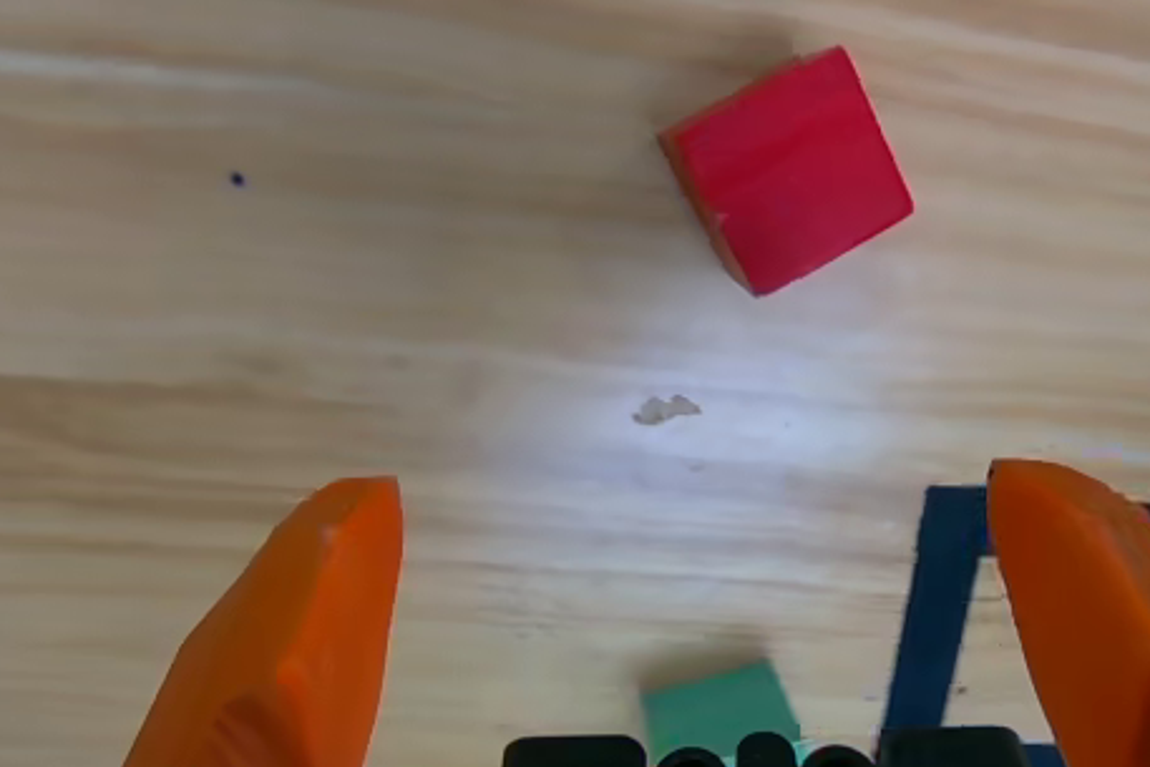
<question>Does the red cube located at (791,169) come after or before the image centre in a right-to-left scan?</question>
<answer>before</answer>
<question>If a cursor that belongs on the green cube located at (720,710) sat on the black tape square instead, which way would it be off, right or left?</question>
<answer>right</answer>
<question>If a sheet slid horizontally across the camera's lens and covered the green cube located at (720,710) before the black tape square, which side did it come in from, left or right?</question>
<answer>left</answer>
